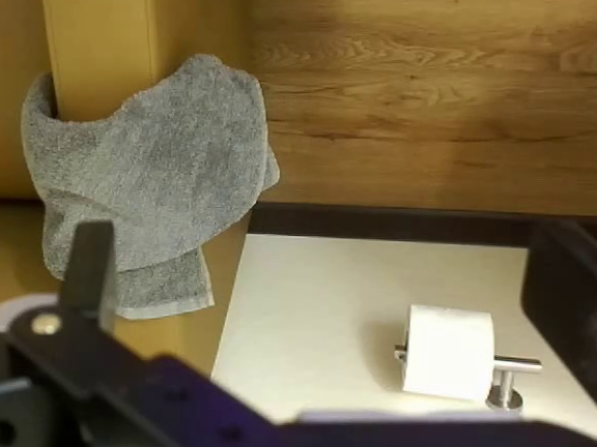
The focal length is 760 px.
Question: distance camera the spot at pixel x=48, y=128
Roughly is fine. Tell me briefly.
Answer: About 70 cm from the camera.

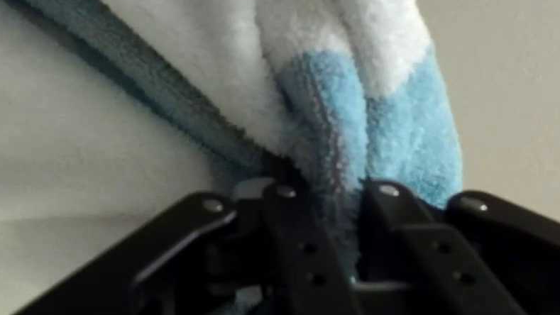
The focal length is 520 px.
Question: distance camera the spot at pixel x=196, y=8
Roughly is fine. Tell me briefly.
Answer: About 14 cm from the camera.

